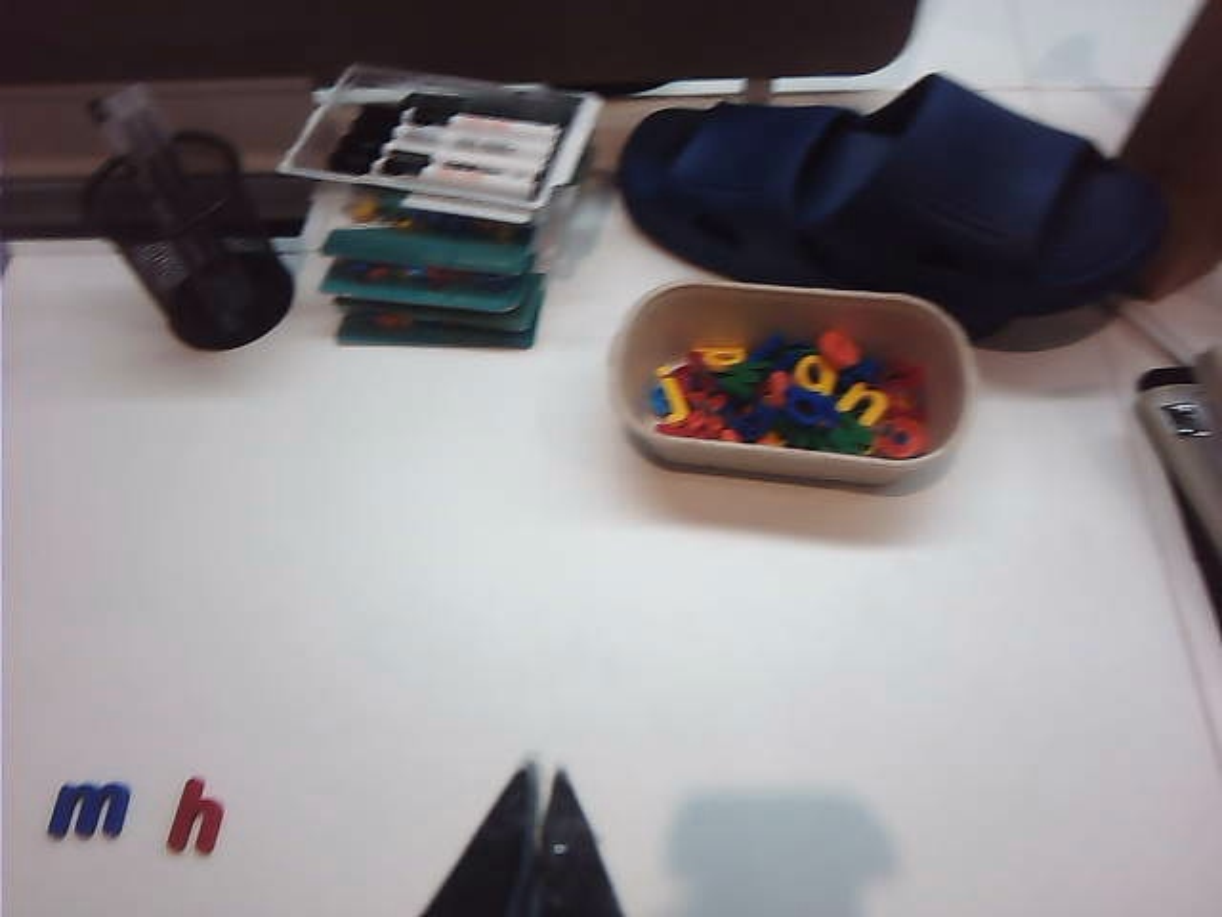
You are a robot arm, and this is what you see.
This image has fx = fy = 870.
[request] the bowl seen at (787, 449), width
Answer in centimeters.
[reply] Roughly 11.2 cm
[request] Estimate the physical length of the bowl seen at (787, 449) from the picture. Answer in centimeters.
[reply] Roughly 18.7 cm
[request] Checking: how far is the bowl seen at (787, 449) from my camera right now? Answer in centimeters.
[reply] Roughly 43.7 cm
